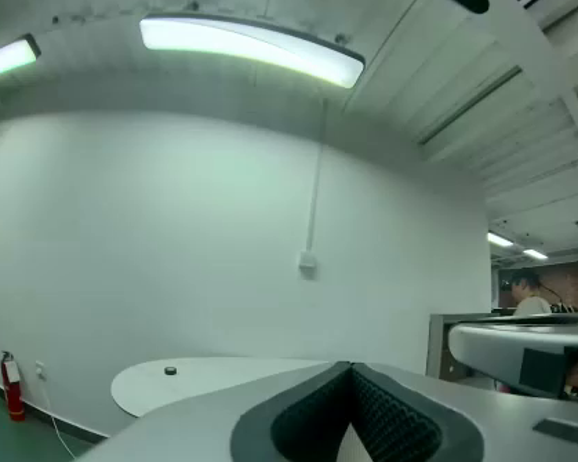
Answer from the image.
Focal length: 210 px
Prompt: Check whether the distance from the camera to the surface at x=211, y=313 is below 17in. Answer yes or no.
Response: No

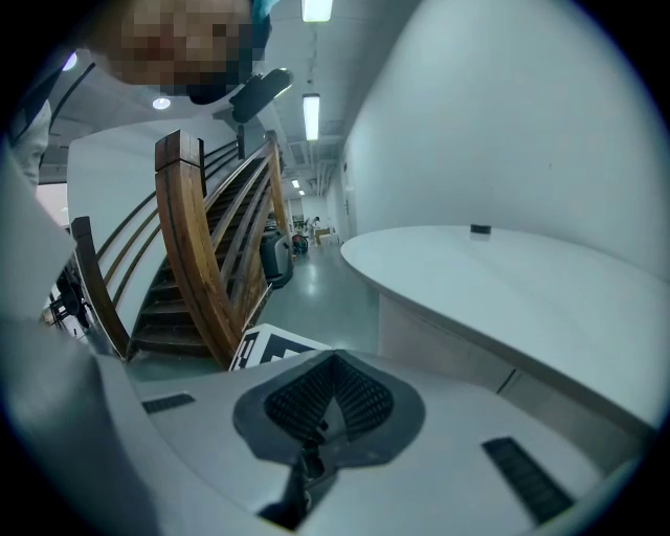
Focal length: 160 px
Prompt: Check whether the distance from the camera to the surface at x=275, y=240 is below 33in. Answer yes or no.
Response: No

